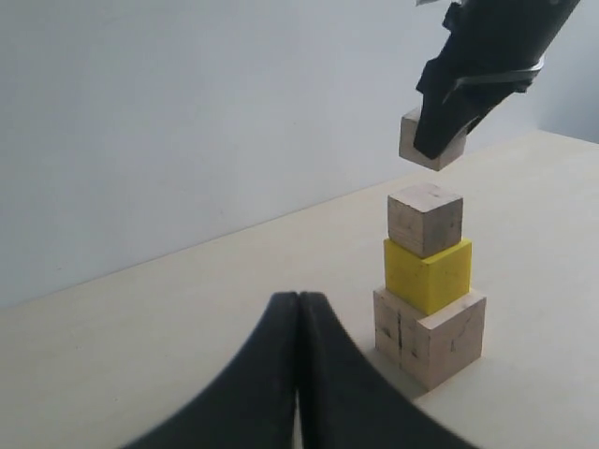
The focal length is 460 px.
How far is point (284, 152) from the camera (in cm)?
78.7
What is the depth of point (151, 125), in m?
0.67
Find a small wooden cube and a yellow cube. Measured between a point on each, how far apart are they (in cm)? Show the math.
Small wooden cube: pixel (425, 212), depth ≈ 40.7 cm
Yellow cube: pixel (429, 282), depth ≈ 43.1 cm
Gap across the image ≈ 6.7 cm
Depth gap = 43.1 - 40.7 = 2.4 cm
Straight-line distance = sqrt(gap across the image^2 + depth gap^2) = sqrt(6.7^2 + 2.4^2) = 7.1 cm
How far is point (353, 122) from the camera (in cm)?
83.2
